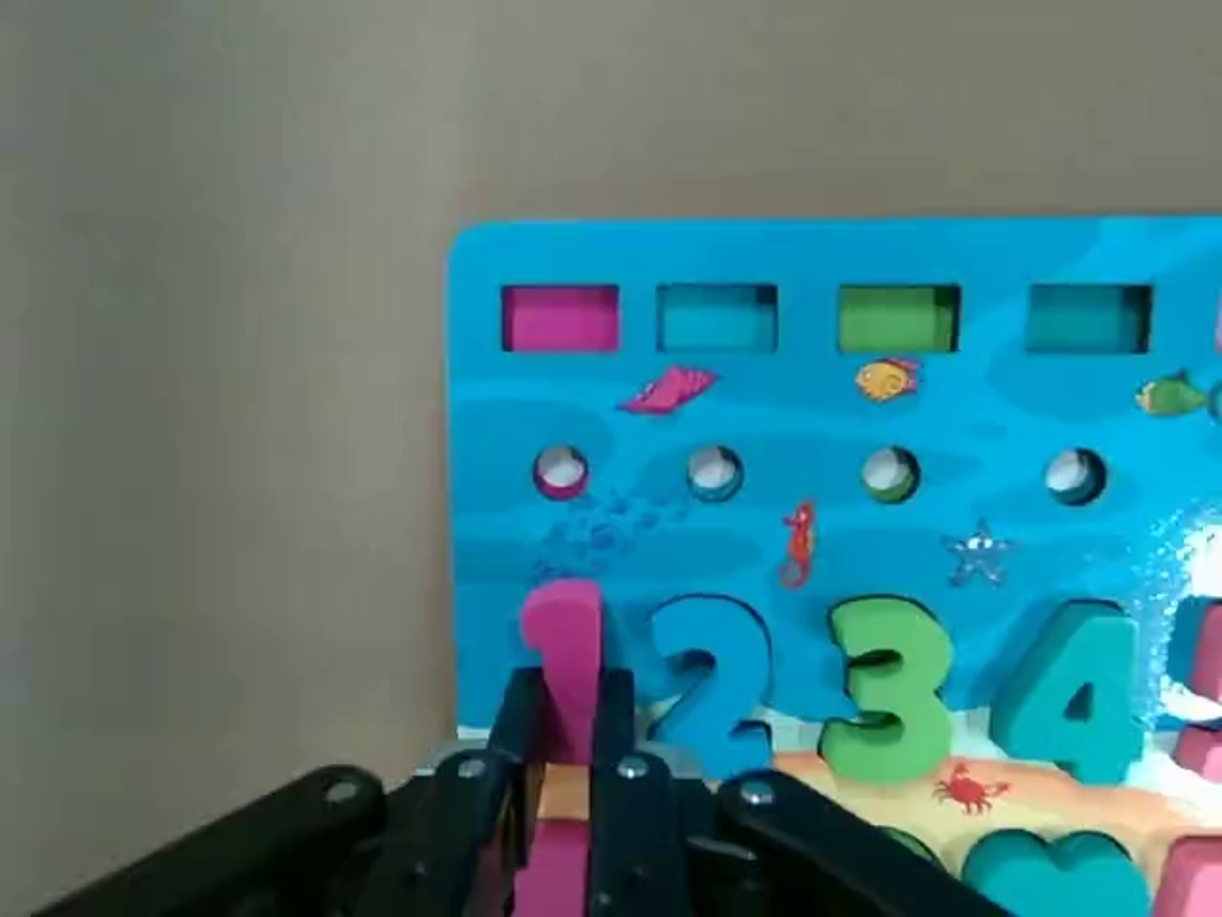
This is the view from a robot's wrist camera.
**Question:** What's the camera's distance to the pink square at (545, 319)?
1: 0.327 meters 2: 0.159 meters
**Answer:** 2: 0.159 meters

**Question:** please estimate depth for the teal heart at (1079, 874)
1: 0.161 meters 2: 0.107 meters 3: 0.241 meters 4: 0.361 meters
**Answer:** 1: 0.161 meters

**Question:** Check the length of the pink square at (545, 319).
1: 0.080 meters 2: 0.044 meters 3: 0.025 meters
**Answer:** 3: 0.025 meters

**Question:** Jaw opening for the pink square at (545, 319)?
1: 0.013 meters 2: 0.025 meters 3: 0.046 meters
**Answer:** 1: 0.013 meters

